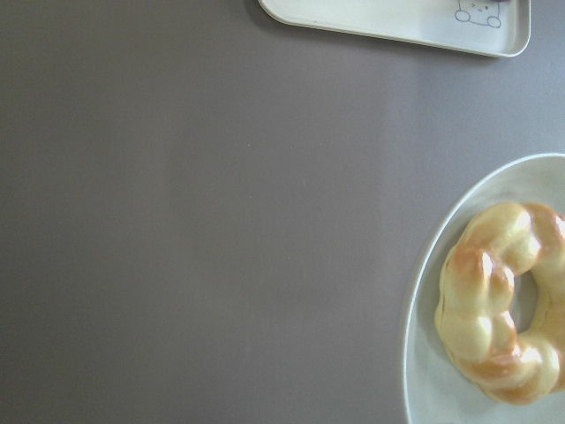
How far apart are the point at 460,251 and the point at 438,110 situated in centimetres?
30.1

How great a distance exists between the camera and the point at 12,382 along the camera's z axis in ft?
1.02

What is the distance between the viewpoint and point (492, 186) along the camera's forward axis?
18.9 centimetres

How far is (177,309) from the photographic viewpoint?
34.5 centimetres

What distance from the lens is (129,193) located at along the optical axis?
0.34 metres

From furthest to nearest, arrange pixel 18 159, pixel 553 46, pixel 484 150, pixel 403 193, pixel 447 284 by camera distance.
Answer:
pixel 553 46, pixel 484 150, pixel 403 193, pixel 18 159, pixel 447 284

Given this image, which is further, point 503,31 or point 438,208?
point 503,31

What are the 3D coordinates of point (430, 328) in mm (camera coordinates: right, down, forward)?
(62, 48, 172)

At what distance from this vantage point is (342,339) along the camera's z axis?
1.277ft

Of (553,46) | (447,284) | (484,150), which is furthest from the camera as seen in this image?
(553,46)

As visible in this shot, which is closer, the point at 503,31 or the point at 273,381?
the point at 273,381

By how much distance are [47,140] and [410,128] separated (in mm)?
327

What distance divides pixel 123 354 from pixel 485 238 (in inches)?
11.34

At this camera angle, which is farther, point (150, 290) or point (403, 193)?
point (403, 193)

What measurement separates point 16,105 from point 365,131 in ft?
0.97

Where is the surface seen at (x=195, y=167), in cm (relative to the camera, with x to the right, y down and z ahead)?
(-7.5, -4.0, 35.1)

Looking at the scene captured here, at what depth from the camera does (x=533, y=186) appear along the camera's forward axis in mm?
197

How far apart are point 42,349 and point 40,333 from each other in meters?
0.01

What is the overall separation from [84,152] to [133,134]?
1.59 inches

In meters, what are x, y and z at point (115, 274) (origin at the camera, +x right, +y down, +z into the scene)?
(-0.135, 0.048, 0.331)

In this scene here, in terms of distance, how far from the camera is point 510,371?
16.0 centimetres

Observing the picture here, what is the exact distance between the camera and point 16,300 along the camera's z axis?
1.022 feet

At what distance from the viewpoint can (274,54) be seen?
373 mm
